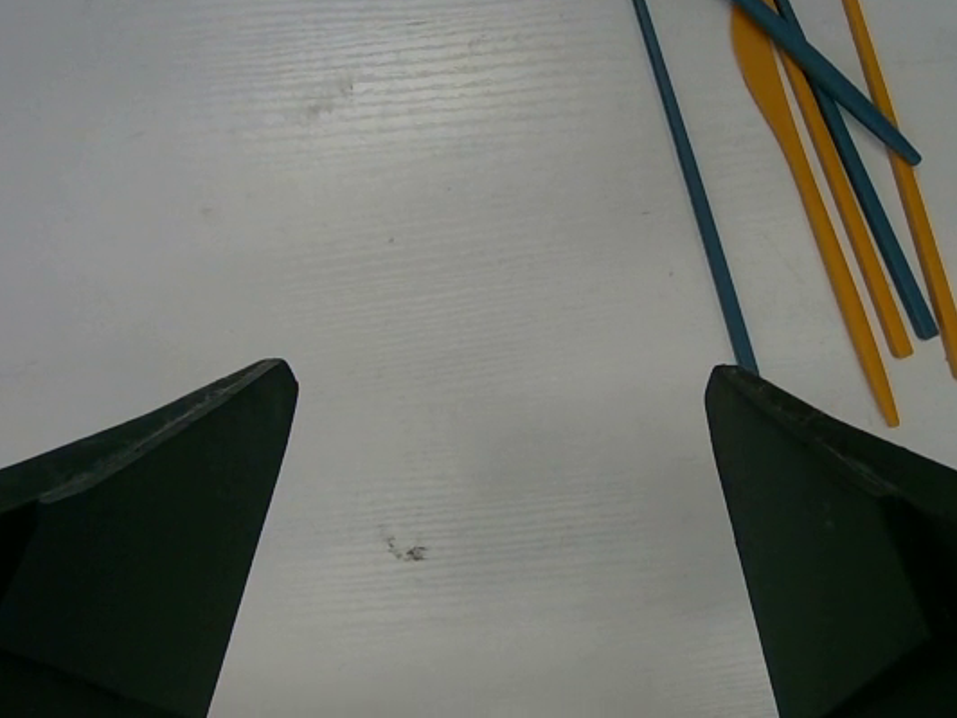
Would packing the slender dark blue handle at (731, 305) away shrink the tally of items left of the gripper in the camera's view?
no
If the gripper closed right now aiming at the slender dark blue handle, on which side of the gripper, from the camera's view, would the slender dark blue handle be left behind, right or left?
right
